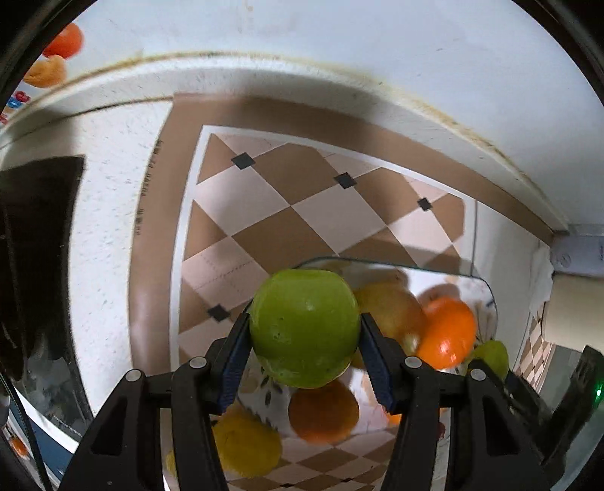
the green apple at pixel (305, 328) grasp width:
5 cm
